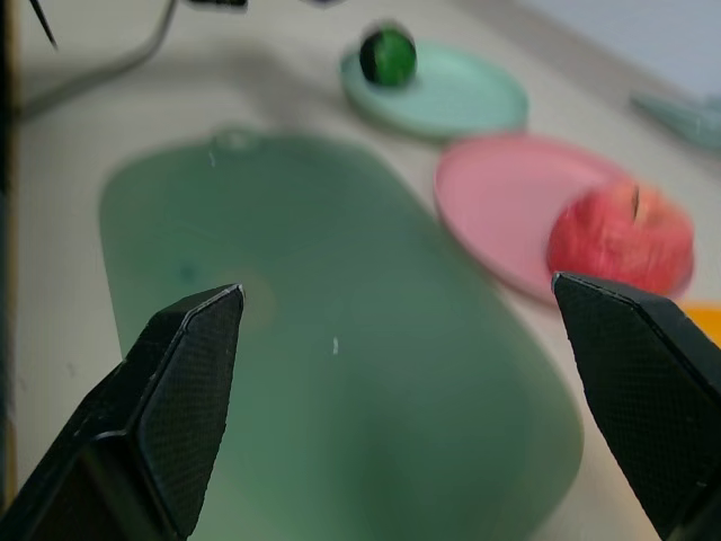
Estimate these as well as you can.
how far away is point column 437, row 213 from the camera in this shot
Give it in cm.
33.1 cm
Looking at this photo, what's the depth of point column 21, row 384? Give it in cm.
20.3 cm
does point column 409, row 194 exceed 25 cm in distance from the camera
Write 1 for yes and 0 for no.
1
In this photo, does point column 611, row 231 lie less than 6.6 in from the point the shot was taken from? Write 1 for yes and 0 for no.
0
